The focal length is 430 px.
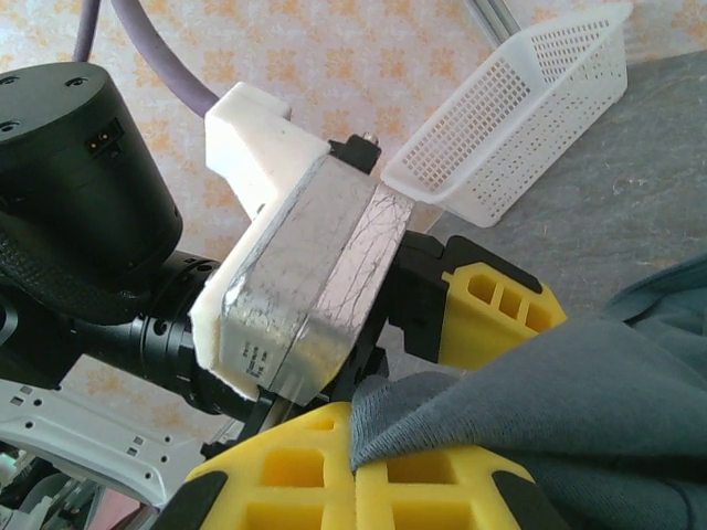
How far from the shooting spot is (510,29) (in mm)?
740

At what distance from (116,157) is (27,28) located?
0.617 metres

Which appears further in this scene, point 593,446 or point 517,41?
point 517,41

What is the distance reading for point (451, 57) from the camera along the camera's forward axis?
75.1cm

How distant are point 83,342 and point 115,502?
37.15 inches

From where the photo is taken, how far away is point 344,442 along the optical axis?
73 millimetres

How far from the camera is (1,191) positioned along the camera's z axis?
4.46 inches

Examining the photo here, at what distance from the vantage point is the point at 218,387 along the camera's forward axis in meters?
0.151

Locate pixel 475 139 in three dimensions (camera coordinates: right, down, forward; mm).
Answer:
(207, -214, 758)

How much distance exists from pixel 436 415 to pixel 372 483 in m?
0.017

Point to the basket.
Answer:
(519, 105)

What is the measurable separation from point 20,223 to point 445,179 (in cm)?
70.5

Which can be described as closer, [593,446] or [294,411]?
[593,446]

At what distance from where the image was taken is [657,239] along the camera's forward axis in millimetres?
406

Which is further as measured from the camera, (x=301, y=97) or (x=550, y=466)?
(x=301, y=97)

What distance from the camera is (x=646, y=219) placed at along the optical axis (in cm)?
42.9

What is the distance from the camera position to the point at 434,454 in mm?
71

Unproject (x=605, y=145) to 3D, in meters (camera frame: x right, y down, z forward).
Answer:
(0.315, -0.148, 0.545)
